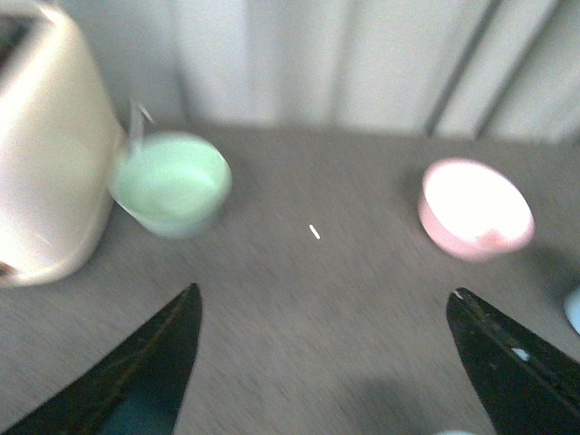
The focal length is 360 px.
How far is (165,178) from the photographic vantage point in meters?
0.42

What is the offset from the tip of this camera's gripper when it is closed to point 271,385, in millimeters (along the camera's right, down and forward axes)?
(-25, 124, 220)

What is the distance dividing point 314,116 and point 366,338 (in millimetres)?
297

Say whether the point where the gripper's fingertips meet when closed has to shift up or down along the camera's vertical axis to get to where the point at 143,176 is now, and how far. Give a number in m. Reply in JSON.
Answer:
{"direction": "up", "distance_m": 0.073}

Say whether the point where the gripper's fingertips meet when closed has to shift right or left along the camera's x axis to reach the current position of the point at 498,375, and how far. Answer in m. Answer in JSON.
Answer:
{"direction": "right", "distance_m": 0.037}

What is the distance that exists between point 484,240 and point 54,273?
455 mm

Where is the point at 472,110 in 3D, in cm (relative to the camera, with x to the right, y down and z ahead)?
(24.9, -15.3, 48.9)

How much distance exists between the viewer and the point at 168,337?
0.08 meters

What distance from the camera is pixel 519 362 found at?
7.3cm

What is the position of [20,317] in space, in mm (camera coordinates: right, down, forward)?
(-253, 89, 336)

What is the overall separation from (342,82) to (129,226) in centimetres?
31.4

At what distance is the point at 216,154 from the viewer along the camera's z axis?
42.3 cm

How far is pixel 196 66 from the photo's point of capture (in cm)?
44.5

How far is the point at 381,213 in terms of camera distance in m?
0.48

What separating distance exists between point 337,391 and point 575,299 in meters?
0.29

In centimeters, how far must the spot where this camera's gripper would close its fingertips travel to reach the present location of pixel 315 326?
27.5

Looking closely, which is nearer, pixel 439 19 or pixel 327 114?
pixel 439 19

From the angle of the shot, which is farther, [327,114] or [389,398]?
[327,114]

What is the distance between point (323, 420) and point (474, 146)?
0.48 meters

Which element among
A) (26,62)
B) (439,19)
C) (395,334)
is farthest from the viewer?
(439,19)

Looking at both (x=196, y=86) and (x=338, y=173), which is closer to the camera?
(x=196, y=86)

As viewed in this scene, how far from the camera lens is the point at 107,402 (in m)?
0.06

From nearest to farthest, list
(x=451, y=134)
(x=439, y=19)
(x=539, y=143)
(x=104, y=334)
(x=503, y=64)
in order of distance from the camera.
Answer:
(x=104, y=334)
(x=439, y=19)
(x=503, y=64)
(x=451, y=134)
(x=539, y=143)

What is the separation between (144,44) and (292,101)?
188 mm

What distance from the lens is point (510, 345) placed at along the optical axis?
7.5 centimetres

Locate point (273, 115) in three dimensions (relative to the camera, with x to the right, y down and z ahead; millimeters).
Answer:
(-22, -143, 483)

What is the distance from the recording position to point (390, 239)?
449mm
